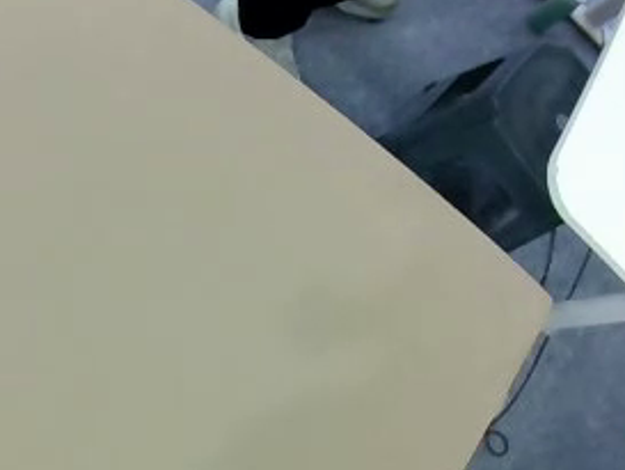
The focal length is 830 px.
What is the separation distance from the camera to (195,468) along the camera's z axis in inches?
24.85

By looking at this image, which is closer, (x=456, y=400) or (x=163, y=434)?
(x=163, y=434)

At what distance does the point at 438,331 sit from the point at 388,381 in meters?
0.068

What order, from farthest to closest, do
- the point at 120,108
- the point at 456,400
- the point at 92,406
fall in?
the point at 456,400, the point at 120,108, the point at 92,406

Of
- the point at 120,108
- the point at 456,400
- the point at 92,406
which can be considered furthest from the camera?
the point at 456,400

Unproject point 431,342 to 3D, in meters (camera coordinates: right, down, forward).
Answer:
(0.107, 0.093, 0.728)

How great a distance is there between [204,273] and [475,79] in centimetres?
109.9

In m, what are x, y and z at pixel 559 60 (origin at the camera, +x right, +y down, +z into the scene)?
(0.457, -0.321, 1.459)

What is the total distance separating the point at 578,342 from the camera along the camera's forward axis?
1.872m

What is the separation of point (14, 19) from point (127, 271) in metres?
0.233

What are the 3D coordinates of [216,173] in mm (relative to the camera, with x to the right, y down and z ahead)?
(-78, -52, 683)

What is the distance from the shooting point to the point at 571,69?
1.465 metres

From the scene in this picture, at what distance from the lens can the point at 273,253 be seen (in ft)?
2.257

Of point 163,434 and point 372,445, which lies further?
point 372,445

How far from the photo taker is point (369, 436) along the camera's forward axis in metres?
0.690

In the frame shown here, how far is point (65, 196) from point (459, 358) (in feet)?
1.214

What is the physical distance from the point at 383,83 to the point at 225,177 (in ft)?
3.903

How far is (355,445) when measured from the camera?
0.684 meters

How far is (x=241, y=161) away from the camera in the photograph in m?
0.693

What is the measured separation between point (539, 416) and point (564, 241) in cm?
39.6

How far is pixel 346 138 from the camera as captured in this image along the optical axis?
73.5cm

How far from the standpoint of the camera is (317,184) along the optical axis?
71.5cm
